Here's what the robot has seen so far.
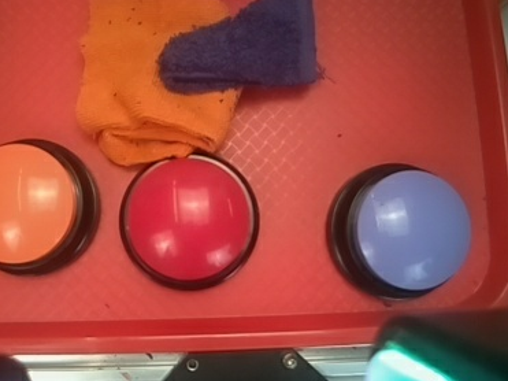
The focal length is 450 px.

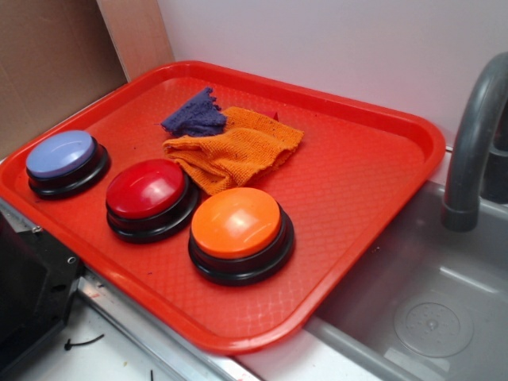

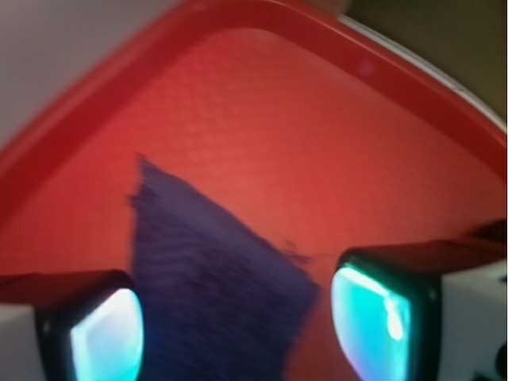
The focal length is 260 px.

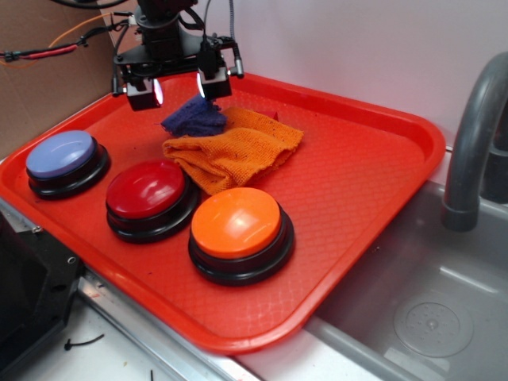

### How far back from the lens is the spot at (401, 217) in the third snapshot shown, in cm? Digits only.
13.1

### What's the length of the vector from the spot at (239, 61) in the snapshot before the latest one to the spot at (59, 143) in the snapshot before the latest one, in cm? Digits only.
10.8

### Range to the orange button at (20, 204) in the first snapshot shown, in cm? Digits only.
26.5

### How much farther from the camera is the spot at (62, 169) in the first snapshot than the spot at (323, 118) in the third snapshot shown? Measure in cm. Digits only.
12.8

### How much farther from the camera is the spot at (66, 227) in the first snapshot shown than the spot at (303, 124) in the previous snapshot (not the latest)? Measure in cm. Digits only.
12.6

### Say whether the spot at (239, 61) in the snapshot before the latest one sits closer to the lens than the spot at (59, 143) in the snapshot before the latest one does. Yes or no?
No

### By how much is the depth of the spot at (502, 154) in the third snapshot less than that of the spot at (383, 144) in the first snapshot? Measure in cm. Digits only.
19.0

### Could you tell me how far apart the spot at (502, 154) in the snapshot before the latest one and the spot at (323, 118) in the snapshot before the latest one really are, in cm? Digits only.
11.0

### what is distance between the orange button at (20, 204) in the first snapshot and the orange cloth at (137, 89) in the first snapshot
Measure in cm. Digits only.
10.4

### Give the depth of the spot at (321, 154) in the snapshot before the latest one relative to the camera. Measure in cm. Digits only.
13.8

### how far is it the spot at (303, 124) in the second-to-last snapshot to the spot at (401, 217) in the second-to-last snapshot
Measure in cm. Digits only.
7.0

